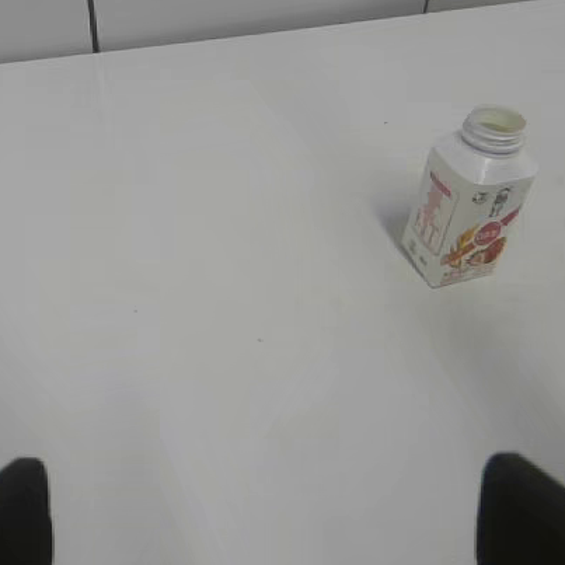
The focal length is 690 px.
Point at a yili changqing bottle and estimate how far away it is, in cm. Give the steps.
Pixel: (470, 201)
Edge pixels: (422, 177), (518, 217)
Apparent size = √((518 - 422)² + (217 - 177)²) = 104 px
Physical size ≈ 5.6 cm
Distance = focal length · physical size / apparent size = 690 · 5.6 / 104 = 37.2 cm
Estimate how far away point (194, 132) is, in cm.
51.8
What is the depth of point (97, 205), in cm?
45.3
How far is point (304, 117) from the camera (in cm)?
53.6
